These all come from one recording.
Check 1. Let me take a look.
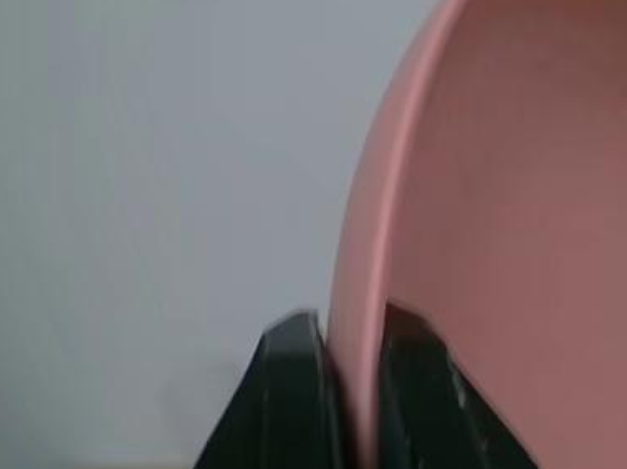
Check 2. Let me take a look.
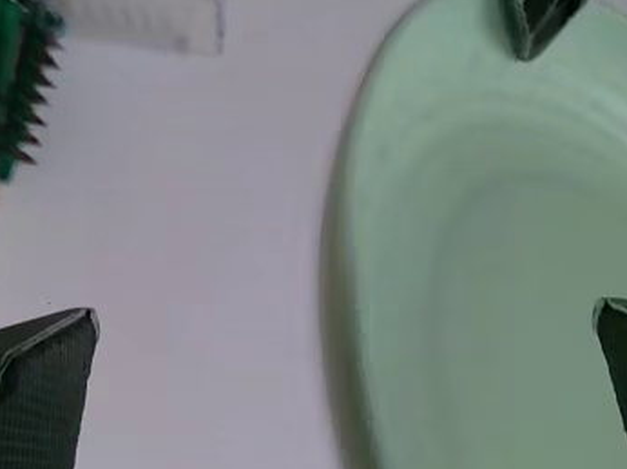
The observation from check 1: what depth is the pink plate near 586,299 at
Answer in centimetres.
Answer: The distance between the lens and the pink plate near 586,299 is 16.6 centimeters.
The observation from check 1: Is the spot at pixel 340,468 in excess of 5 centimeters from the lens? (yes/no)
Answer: Yes
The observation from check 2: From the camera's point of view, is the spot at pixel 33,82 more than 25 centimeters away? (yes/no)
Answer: Yes
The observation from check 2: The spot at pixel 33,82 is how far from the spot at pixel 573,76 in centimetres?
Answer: The 3D distance between the spot at pixel 573,76 and the spot at pixel 33,82 comes to 42.8 centimeters.
